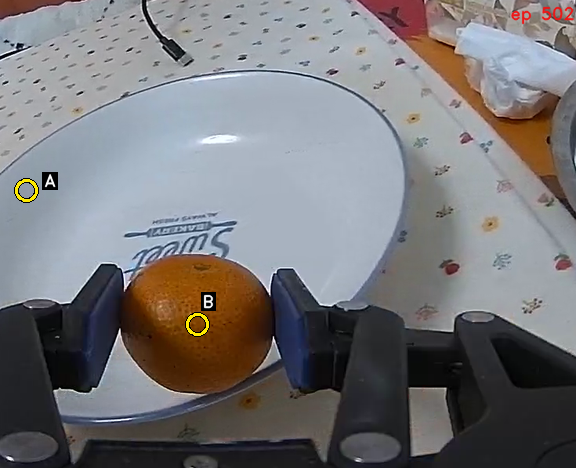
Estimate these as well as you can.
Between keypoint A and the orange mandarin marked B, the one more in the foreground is the orange mandarin marked B.
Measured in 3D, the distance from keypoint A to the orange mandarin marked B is 0.202 m.
